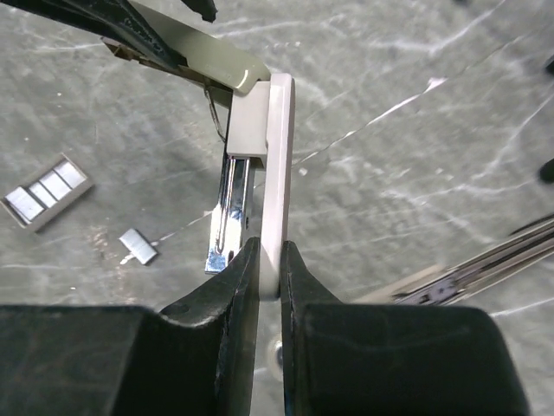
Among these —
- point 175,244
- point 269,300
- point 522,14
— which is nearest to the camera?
point 269,300

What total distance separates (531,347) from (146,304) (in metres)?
0.30

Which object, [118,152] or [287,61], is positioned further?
[287,61]

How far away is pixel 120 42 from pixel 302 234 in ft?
0.57

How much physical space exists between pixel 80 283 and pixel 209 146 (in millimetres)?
139

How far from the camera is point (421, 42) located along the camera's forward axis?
33.5 centimetres

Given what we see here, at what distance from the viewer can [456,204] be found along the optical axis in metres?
0.29

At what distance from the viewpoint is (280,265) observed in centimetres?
12.7

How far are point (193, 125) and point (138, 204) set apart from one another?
3.07 inches

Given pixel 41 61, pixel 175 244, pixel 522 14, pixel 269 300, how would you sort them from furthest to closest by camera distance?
1. pixel 522 14
2. pixel 41 61
3. pixel 175 244
4. pixel 269 300

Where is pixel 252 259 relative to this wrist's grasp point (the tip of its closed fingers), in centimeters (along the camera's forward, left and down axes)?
(-3.1, 0.5, 0.0)

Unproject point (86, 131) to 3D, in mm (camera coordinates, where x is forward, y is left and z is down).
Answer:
(270, 157, -59)

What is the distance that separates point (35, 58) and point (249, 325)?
1.010 ft

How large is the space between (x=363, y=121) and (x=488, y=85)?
0.458ft

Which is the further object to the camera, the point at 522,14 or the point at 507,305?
the point at 522,14

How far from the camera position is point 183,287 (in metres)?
0.25

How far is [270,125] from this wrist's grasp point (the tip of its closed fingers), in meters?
0.05

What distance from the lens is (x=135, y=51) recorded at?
0.17 metres

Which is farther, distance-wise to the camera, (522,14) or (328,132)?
(522,14)

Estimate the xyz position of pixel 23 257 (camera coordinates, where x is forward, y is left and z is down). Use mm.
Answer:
(239, 184, 37)

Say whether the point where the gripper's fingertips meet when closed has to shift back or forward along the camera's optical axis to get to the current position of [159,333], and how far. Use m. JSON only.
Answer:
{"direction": "back", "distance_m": 0.108}

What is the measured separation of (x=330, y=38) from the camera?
1.059ft

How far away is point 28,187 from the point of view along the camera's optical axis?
0.25 metres

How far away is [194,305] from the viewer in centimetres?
7.8

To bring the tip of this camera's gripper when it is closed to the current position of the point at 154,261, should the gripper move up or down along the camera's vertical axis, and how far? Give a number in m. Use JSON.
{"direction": "down", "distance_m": 0.022}

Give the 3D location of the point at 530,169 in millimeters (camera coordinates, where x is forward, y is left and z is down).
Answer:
(309, -227, -33)

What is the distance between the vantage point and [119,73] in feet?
0.94
